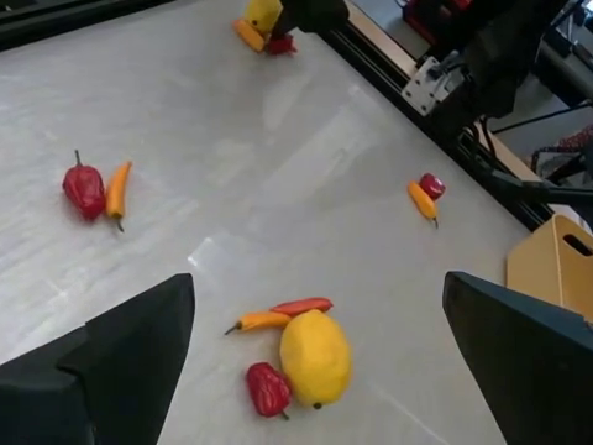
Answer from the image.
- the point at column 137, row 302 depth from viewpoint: 8.6 centimetres
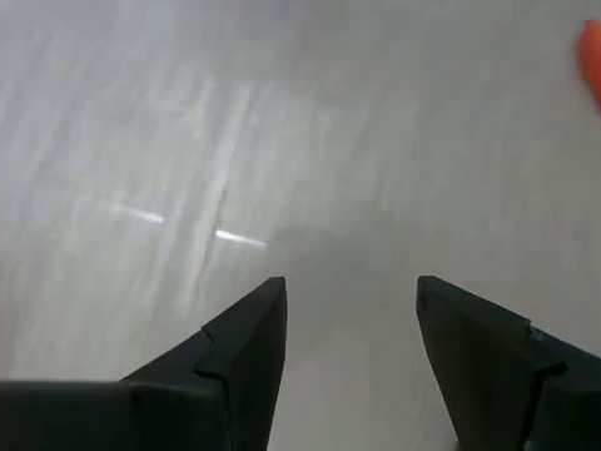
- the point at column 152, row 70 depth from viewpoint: 20.5 centimetres
